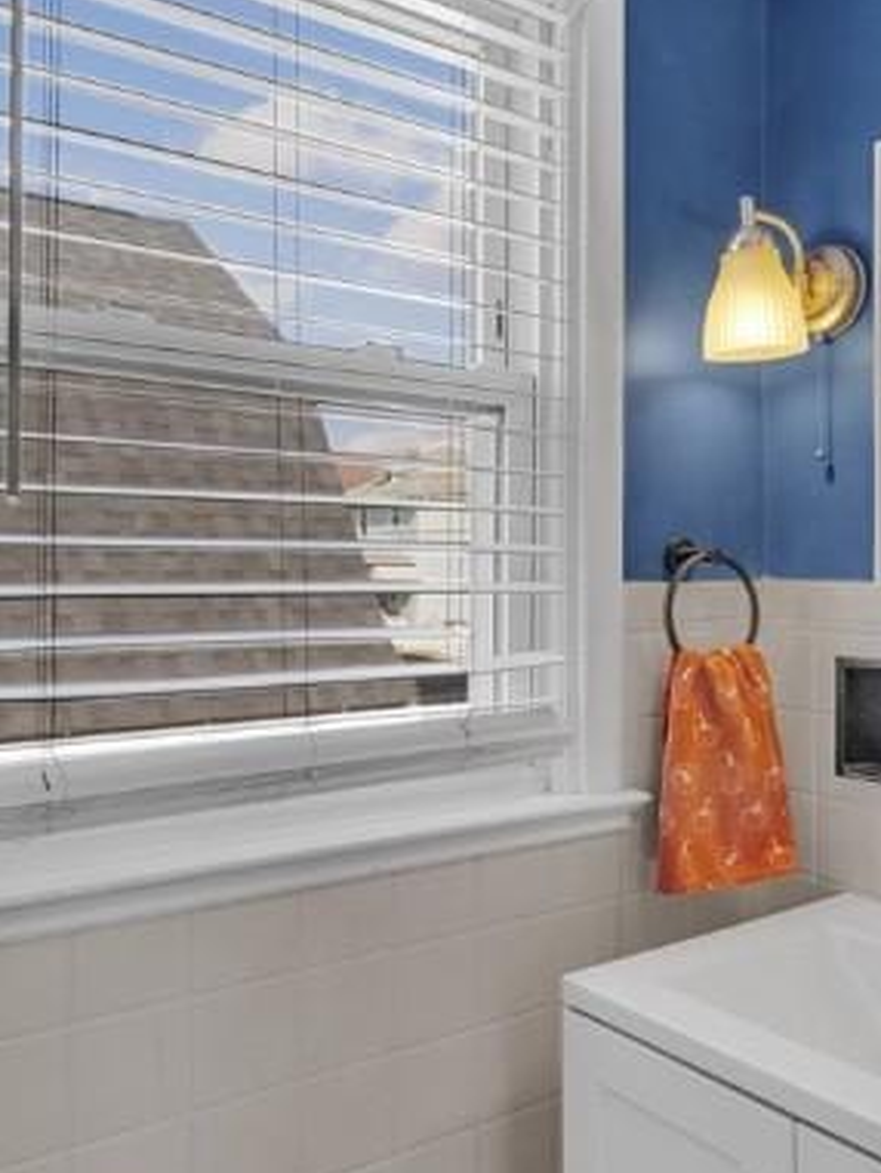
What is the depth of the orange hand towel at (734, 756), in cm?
156.9
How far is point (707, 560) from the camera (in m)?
1.63
